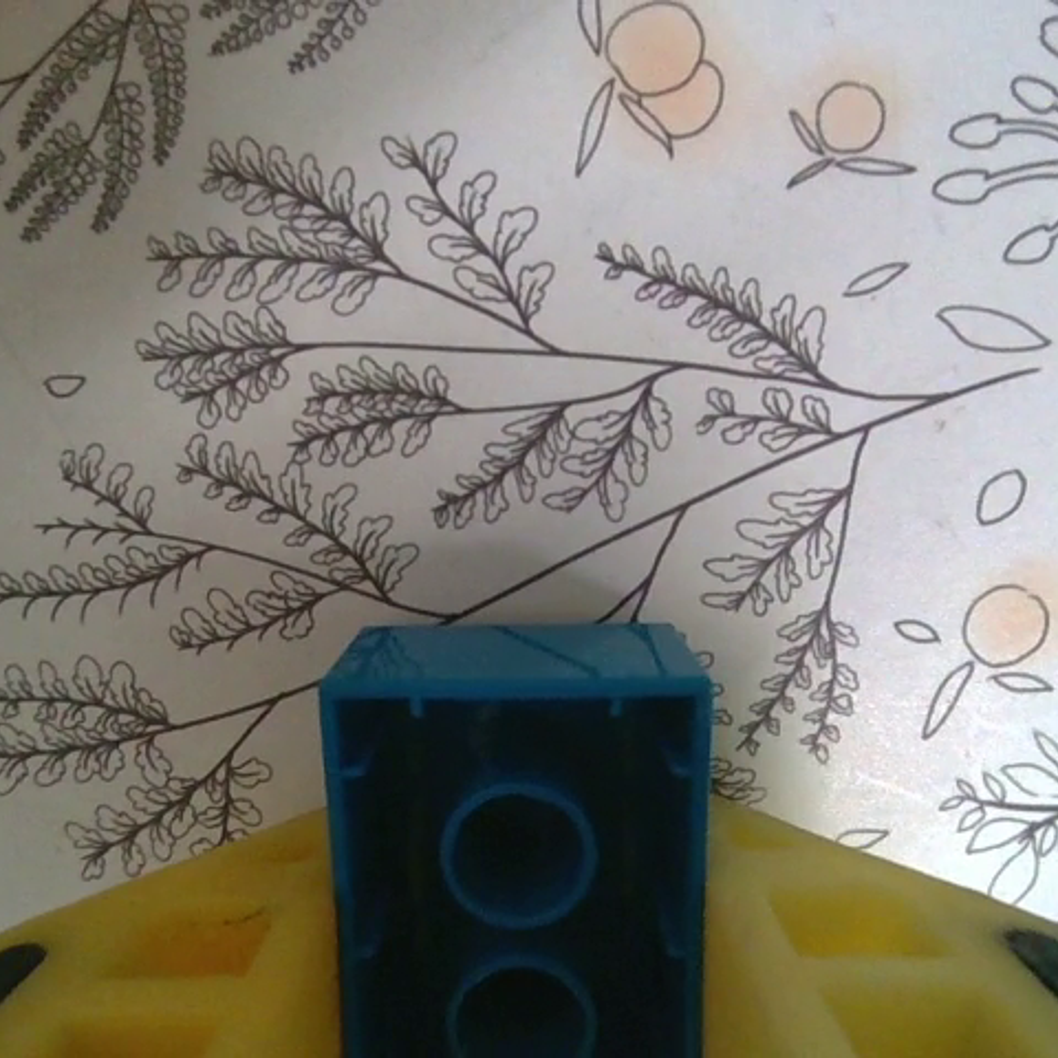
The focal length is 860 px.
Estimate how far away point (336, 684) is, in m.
0.071
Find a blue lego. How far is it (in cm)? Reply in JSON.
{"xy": [521, 765], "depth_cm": 7.9}
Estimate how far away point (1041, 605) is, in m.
0.091
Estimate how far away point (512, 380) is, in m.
0.088
